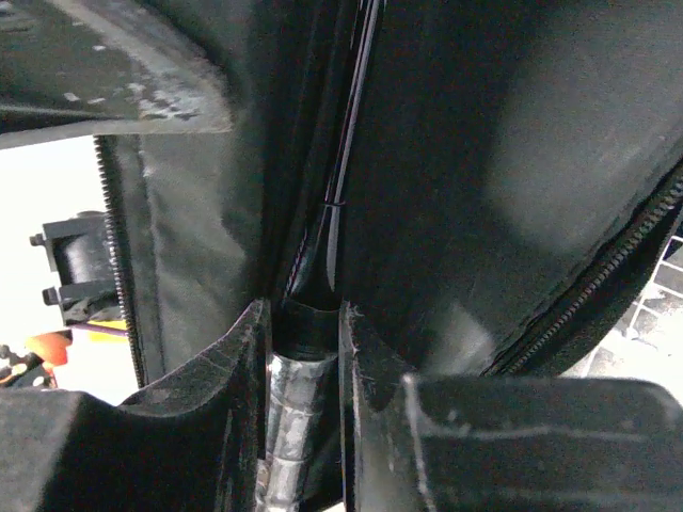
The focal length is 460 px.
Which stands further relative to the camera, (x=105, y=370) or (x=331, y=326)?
(x=105, y=370)

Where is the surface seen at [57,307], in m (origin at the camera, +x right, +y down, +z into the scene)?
(-0.215, 0.039, 0.342)

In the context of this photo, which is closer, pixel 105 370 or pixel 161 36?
pixel 161 36

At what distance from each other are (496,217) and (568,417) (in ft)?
0.421

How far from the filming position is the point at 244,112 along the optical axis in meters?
0.100

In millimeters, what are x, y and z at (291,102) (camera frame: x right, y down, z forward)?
(-12, -36, 108)

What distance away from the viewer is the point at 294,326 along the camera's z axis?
13.7 cm

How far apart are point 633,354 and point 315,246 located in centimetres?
13.1

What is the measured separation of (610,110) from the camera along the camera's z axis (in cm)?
14.3

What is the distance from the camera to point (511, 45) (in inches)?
5.17

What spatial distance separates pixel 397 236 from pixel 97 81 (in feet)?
0.308

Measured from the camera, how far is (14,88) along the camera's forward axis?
0.283 feet

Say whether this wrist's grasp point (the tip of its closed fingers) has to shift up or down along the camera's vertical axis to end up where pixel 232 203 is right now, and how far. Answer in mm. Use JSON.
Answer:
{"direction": "up", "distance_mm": 31}

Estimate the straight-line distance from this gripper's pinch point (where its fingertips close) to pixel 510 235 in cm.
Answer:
7.1

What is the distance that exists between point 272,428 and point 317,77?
4.04 inches

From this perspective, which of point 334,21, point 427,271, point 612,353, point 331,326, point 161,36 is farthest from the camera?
point 612,353

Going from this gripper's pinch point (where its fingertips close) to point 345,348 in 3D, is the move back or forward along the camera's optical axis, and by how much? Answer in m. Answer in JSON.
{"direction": "back", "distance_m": 0.034}

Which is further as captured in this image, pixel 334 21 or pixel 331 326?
pixel 331 326

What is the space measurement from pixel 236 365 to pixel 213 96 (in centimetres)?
5.3

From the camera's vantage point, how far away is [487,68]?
5.20 inches

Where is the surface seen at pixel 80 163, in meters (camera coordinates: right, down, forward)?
(-0.349, -0.123, 0.607)

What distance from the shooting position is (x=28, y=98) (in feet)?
0.291

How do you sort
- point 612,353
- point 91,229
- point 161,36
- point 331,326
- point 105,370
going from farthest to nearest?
point 105,370
point 91,229
point 612,353
point 331,326
point 161,36

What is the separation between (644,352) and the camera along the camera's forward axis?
0.564ft

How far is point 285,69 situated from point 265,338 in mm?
67

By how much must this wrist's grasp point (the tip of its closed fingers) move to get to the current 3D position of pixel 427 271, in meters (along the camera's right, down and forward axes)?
(0.038, -0.013, 0.009)

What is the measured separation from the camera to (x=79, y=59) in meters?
0.081
